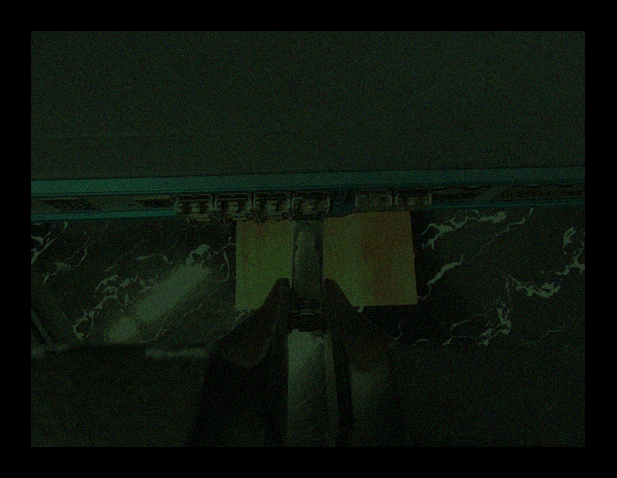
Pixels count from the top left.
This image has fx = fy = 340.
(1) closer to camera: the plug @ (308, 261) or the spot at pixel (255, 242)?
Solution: the plug @ (308, 261)
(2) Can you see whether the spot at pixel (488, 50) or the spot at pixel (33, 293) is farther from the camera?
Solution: the spot at pixel (33, 293)
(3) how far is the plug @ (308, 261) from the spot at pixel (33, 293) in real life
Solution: roughly 49.1 centimeters
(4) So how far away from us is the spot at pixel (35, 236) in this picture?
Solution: roughly 46.2 centimeters
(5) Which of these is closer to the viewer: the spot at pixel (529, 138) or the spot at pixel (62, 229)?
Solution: the spot at pixel (529, 138)
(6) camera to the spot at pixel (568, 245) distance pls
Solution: roughly 42.5 centimeters
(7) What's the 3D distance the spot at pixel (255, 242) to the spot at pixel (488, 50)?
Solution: roughly 34.0 centimeters
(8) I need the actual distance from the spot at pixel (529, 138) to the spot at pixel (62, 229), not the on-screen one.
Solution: roughly 54.2 centimeters
